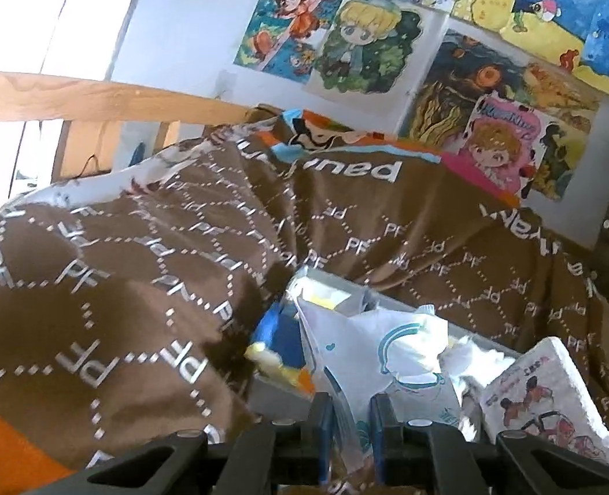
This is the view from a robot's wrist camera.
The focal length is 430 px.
Question: Looking at this photo, what's the depth of the brown blanket seen at (116,273)? Give it in cm. Digits only.
Answer: 29.7

Question: What distance separates the spot at (469,251) from the camera? Give it in cm. Digits only.
Answer: 71.8

Question: Compared to the spot at (226,151), how much farther from the lens is the spot at (43,141)? Give it in cm. Digits only.
Answer: 75.1

Question: Need depth of the spot at (532,84) from the camera. Give it in cm. Digits only.
Answer: 108.6

Question: Looking at this photo, what's the depth of the spot at (80,63)? Give it in cm. Digits only.
Answer: 141.1

Question: For this image, determine the depth of the spot at (61,208). Give it in cm. Digits only.
Answer: 35.8

